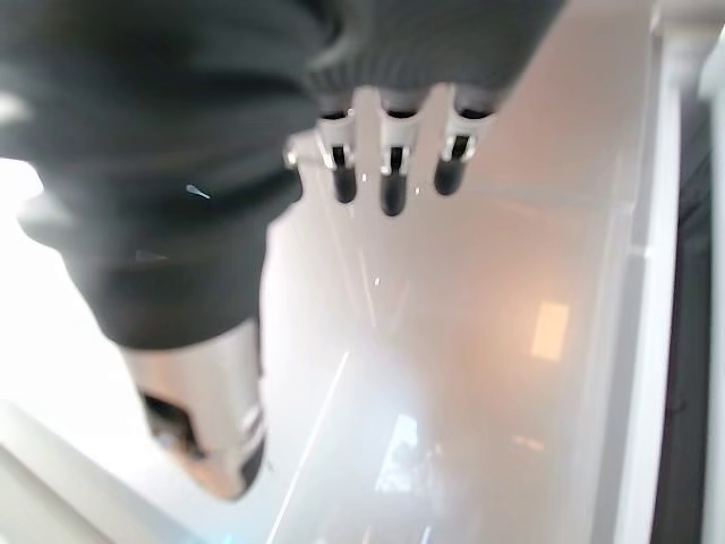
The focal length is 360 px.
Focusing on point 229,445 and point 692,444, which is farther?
point 692,444

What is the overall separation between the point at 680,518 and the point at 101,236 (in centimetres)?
36.4

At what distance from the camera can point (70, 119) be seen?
0.05 m

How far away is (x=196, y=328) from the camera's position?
7.0 cm

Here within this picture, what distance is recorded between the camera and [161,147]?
0.171 feet

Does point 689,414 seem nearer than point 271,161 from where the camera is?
No

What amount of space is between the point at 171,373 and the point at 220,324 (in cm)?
1.4

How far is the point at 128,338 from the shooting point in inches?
2.67

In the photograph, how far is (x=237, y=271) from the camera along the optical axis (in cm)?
6.9

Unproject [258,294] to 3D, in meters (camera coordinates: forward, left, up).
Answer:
(0.077, 0.019, -0.001)

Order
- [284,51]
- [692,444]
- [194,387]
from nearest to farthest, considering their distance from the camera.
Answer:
[284,51] → [194,387] → [692,444]

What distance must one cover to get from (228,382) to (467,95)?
0.397 feet

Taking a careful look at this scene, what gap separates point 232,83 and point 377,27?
1.10 inches

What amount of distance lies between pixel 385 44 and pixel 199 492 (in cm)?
33.1

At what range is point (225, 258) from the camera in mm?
65

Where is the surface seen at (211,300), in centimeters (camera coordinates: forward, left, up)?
(6.8, 2.6, -0.2)

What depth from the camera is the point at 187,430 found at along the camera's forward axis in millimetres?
80

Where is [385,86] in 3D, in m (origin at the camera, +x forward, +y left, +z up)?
(0.075, -0.008, 0.042)

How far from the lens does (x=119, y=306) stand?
0.211 feet

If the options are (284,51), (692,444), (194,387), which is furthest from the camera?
(692,444)

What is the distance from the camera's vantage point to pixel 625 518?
233 millimetres
